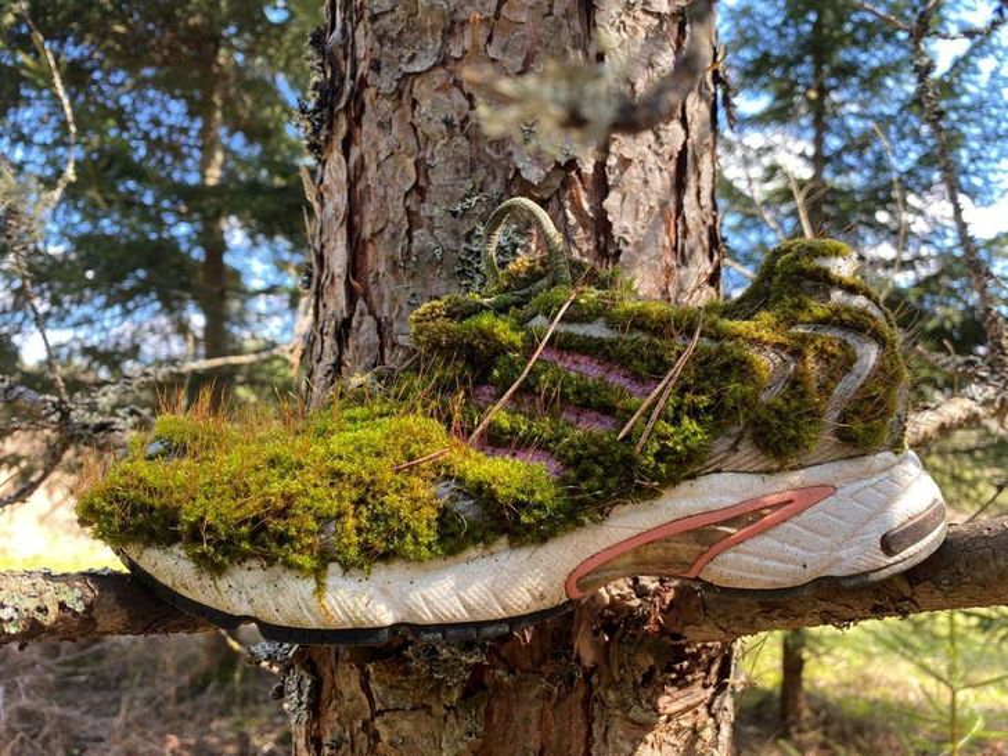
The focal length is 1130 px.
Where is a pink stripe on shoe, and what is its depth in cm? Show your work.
Position in the image: (702, 519)
Endpoints: (567, 578), (835, 489)
Span in the image = √((835 - 567)² + (578 - 489)²) = 282 px
Real span ≈ 9.2 cm
Depth = focal length × real span / span in the image = 1130 × 9.2 / 282 = 36.9 cm
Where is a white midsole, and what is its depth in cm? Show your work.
Position in the image: (549, 562)
Endpoints: (128, 557), (936, 496)
Span in the image = √((936 - 128)² + (557 - 496)²) = 810 px
Real span ≈ 26.2 cm
Depth = focal length × real span / span in the image = 1130 × 26.2 / 810 = 36.6 cm
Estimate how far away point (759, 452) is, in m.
0.371
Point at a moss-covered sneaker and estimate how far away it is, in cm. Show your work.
Position in the image: (549, 457)
Endpoints: (99, 533), (902, 402)
Span in the image = √((902 - 99)² + (533 - 402)²) = 814 px
Real span ≈ 26.6 cm
Depth = focal length × real span / span in the image = 1130 × 26.6 / 814 = 36.9 cm
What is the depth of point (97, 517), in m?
0.368
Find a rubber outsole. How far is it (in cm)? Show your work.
Position in the image: (497, 623)
Endpoints: (159, 596), (935, 546)
Span in the image = √((935 - 159)² + (596 - 546)²) = 778 px
Real span ≈ 24.3 cm
Depth = focal length × real span / span in the image = 1130 × 24.3 / 778 = 35.3 cm
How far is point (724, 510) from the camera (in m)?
0.368
